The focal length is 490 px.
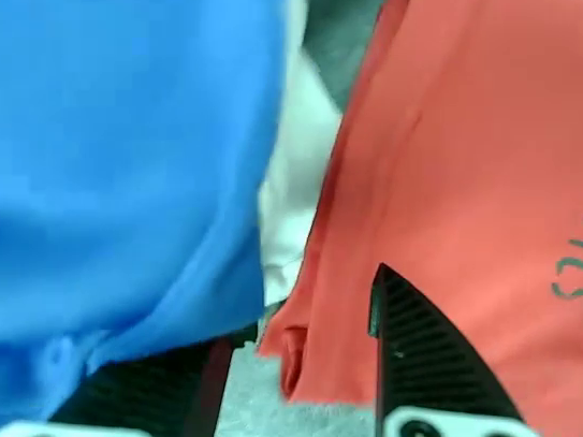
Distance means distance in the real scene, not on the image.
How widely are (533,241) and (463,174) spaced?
0.103 ft

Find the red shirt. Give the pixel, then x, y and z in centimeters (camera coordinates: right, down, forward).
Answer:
(480, 166), at (5.3, -1.5, 14.0)

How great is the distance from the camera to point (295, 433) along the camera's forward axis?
0.205 m

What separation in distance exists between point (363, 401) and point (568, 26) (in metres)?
0.125

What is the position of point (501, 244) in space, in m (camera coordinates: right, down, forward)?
(0.063, 0.008, 0.150)

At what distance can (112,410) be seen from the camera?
0.083 metres

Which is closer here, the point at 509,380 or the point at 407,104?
the point at 407,104

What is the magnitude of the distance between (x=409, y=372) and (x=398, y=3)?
0.093m

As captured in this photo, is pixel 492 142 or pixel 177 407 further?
pixel 492 142

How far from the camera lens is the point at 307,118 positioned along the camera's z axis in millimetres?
133

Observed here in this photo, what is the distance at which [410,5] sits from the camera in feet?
0.424

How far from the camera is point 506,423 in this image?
0.254ft

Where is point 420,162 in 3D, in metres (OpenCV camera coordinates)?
(0.036, -0.016, 0.139)

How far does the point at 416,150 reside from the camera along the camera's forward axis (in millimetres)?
138

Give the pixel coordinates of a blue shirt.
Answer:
(95, 133)

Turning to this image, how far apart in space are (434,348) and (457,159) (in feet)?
0.203

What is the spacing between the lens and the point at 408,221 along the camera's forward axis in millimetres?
146

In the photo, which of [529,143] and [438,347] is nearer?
[438,347]

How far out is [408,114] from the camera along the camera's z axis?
0.133 meters
